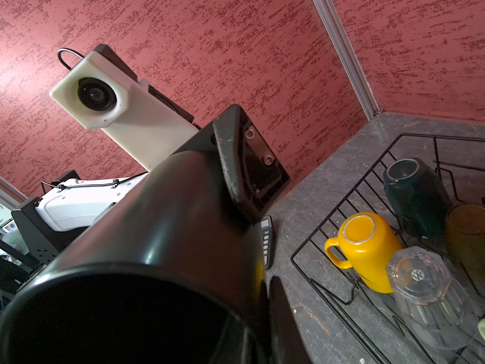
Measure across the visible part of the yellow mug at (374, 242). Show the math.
Real size ≈ 8.5 cm
Opposite edges: (356, 271), (387, 223)
Apparent size = √((387 − 356)² + (271 − 223)²) = 57 px
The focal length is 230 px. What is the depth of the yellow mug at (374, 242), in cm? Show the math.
Depth = focal length × real size / apparent size = 230 × 8.5 / 57 = 34.3 cm
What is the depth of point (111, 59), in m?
0.141
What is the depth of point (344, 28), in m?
0.701
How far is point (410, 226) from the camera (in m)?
0.378
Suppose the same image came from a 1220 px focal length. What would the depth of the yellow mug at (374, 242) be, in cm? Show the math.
Depth = focal length × real size / apparent size = 1220 × 8.5 / 57 = 181.9 cm
